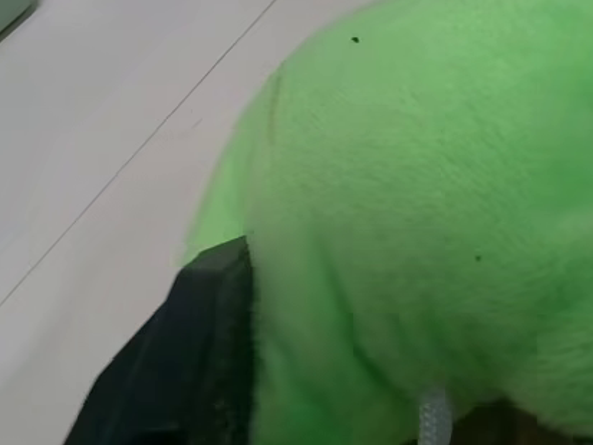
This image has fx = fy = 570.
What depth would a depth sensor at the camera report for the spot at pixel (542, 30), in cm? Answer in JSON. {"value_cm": 7}
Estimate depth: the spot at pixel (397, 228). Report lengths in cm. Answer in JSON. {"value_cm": 7}
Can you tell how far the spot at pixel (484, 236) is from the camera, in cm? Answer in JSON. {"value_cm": 6}
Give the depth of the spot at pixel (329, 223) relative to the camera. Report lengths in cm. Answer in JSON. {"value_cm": 7}
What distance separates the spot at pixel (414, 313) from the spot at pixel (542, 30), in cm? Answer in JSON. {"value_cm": 4}
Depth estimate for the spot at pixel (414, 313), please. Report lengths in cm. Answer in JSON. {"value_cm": 7}
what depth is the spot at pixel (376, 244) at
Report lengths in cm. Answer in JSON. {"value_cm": 7}
